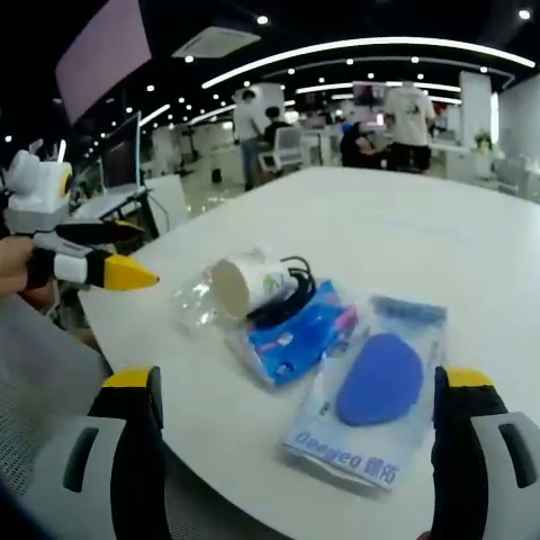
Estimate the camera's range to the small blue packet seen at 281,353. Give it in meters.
The small blue packet seen at 281,353 lies at roughly 0.240 meters from the camera.
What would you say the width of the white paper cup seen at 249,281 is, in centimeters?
In reality, the white paper cup seen at 249,281 is 6.4 centimeters wide.
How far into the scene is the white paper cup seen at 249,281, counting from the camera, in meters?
The depth of the white paper cup seen at 249,281 is 0.252 meters.
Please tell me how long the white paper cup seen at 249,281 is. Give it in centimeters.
Measured end to end, the white paper cup seen at 249,281 is approximately 9.3 centimeters.
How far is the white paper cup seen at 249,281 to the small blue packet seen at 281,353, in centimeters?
The segment joining the white paper cup seen at 249,281 and the small blue packet seen at 281,353 has a length of 8.4 centimeters.
